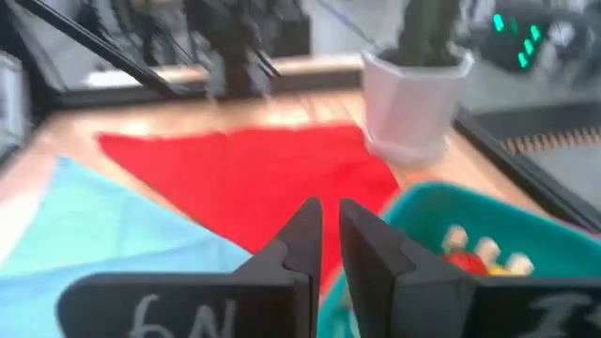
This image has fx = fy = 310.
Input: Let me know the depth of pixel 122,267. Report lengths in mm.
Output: 309 mm
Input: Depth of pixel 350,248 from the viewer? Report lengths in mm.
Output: 91 mm
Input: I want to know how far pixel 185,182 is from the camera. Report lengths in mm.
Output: 410 mm
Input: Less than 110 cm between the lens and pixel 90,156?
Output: yes
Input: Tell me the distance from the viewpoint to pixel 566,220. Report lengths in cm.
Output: 35.5 cm
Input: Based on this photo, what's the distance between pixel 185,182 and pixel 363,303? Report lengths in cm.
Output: 37.1 cm
